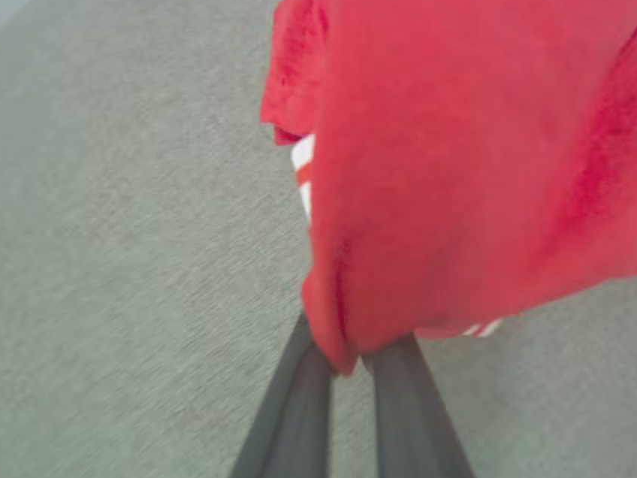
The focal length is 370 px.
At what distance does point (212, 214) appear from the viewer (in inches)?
7.61

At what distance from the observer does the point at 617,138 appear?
0.127 metres

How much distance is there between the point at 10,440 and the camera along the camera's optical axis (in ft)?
0.701

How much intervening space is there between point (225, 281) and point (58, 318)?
3.92 inches

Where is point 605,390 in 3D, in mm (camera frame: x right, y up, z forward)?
(123, -66, 142)

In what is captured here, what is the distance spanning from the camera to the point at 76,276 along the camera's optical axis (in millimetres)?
213

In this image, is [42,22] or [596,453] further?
[42,22]

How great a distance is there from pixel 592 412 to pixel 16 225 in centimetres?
31.8

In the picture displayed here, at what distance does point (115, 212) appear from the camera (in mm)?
212

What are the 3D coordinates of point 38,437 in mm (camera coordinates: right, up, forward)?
(-146, -104, 208)

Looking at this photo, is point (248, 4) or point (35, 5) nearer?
point (248, 4)

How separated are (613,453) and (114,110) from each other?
307 mm

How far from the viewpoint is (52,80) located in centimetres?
25.0

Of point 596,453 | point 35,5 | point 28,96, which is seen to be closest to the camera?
point 596,453

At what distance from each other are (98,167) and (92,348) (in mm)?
98

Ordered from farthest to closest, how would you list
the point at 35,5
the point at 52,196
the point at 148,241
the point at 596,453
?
the point at 35,5, the point at 52,196, the point at 148,241, the point at 596,453

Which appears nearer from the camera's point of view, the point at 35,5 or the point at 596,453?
the point at 596,453

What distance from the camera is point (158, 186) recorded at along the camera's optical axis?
0.676ft

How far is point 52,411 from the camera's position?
8.14 inches

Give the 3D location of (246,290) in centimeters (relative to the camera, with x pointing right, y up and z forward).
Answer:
(-3.4, -2.4, 18.2)

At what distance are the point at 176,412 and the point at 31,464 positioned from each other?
9.4 centimetres

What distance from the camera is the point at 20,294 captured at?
22.4cm

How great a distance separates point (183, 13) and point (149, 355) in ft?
0.629
